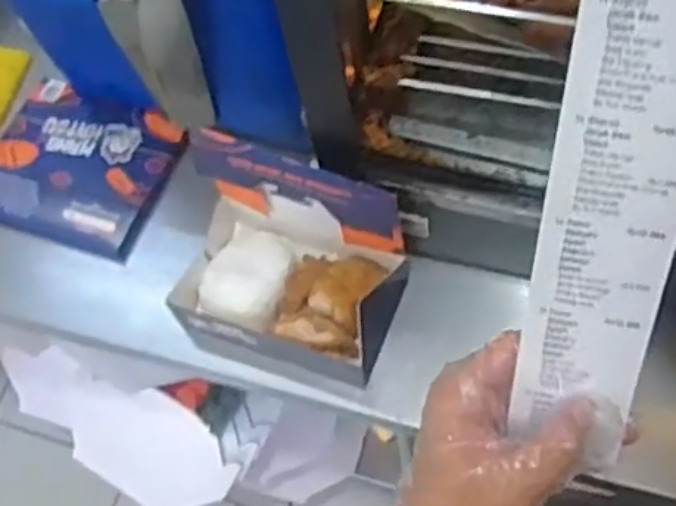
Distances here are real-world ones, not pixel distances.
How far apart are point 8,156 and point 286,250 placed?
0.297 metres

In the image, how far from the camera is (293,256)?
71.5 centimetres

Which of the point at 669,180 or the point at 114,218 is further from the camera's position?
the point at 114,218

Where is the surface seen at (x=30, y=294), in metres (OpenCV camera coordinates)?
(-0.277, 0.037, 0.776)

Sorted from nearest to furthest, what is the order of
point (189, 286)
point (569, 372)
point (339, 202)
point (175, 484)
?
point (569, 372), point (339, 202), point (189, 286), point (175, 484)

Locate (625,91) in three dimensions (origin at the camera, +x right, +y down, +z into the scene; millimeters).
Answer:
(109, -61, 303)

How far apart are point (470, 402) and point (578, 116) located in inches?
5.95

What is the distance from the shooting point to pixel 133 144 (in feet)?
2.648

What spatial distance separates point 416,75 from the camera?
58.4 centimetres

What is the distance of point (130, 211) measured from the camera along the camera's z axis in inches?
30.51

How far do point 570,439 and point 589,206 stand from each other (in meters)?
0.110

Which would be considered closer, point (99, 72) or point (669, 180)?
point (669, 180)

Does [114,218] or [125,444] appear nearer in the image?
[114,218]

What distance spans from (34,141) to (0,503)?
2.800 feet

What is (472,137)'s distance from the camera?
62.4cm

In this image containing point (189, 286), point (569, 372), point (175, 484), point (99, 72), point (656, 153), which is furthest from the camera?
point (175, 484)

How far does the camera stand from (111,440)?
3.669 ft

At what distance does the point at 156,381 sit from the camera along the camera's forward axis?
3.211 feet

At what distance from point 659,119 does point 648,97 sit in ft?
0.033

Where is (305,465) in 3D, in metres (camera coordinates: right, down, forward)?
(-0.044, 0.307, 1.220)

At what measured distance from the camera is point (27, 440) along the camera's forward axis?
1.468 meters

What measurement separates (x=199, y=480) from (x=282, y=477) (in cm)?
16.4

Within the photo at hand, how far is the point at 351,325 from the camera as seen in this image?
0.688 metres
